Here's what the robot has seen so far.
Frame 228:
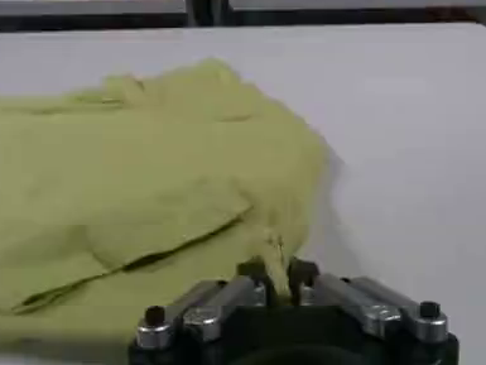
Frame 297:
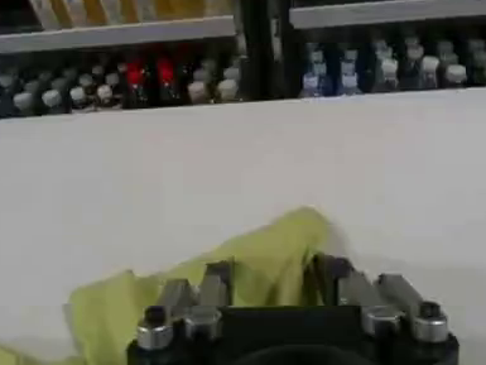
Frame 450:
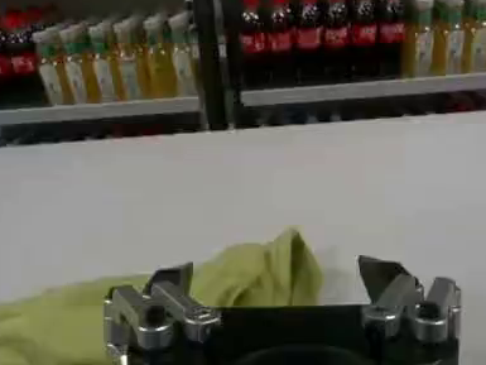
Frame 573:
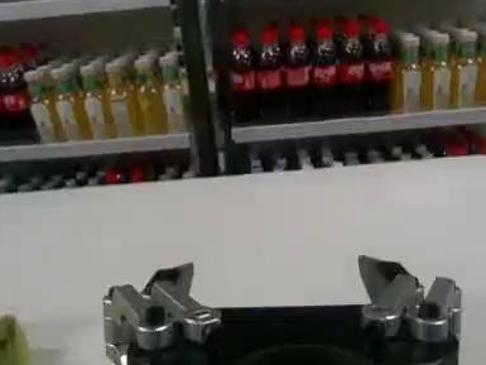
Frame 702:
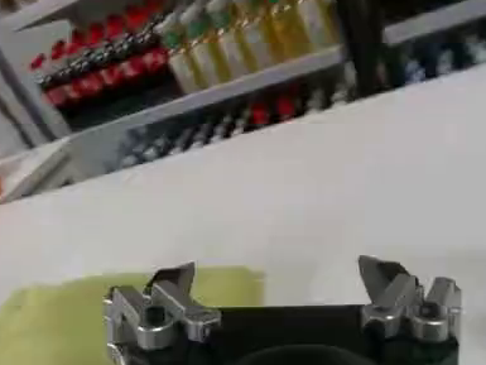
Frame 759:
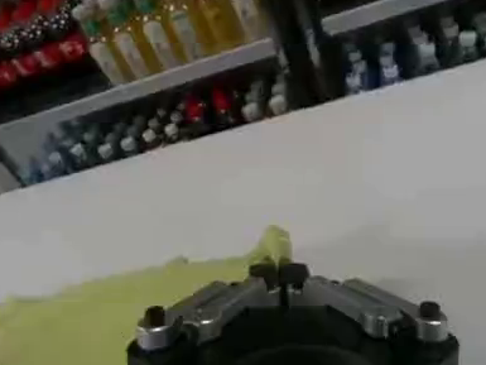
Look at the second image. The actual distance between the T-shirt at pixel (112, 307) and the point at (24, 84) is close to 104.2 centimeters.
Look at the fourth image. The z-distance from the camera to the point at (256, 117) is 113.6 centimeters.
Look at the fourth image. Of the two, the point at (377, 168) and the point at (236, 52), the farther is the point at (236, 52).
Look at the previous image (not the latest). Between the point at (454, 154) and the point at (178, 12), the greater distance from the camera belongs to the point at (178, 12).
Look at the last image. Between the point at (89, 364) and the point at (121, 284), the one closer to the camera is the point at (89, 364).
